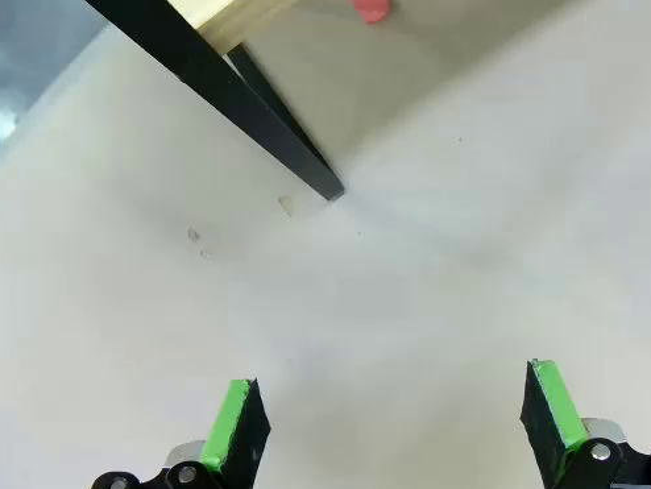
<question>Guess how far the point at column 40, row 49 is from the lens.</question>
<answer>156.1 centimeters or so.</answer>
<question>Nearer to camera: the point at column 166, row 3, or the point at column 494, row 166?</question>
<answer>The point at column 166, row 3 is nearer.</answer>
<question>distance from camera to the point at column 535, row 290?</question>
<answer>I'd say 22.3 centimeters.</answer>
<question>Looking at this photo, what's the depth of the point at column 502, row 253?</question>
<answer>About 22.9 centimeters from the camera.</answer>
